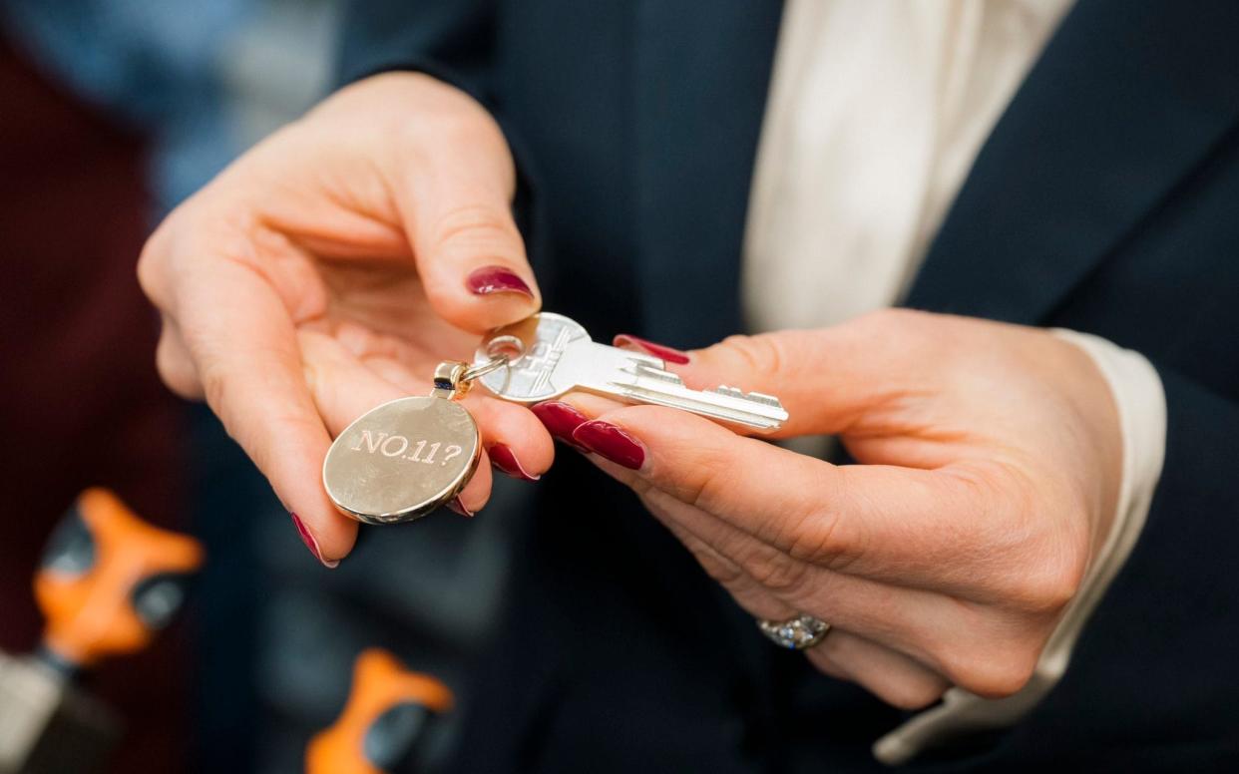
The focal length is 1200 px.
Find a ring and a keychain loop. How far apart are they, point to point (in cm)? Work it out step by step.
Ring: pixel (794, 631), depth ≈ 24.1 cm
Keychain loop: pixel (462, 377), depth ≈ 23.0 cm
Offset across the image ≈ 8.3 cm
Depth offset = 24.1 − 23.0 = 1.1 cm
Straight-line distance = √(offset across the image² + depth offset²) = √(8.3² + 1.1²) = 8.4 cm
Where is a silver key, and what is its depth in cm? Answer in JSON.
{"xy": [606, 374], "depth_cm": 22.3}
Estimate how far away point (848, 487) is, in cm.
20.5
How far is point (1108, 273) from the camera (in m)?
0.25
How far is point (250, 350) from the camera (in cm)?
22.4
